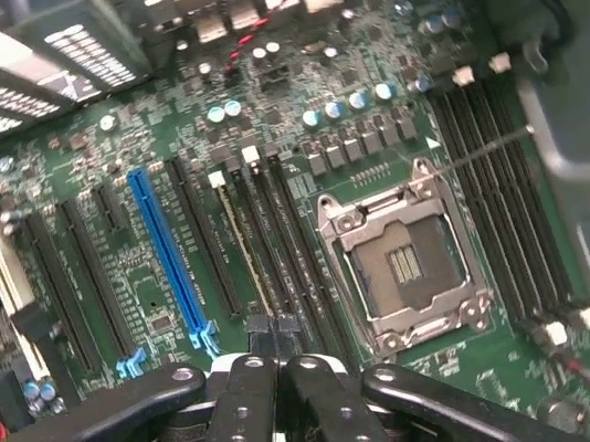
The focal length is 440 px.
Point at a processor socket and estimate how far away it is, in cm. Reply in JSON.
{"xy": [406, 267], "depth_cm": 23.6}
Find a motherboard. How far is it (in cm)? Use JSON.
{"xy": [305, 182], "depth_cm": 23.4}
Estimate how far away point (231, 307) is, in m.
0.228
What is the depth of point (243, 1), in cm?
21.4
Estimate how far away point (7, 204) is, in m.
0.229
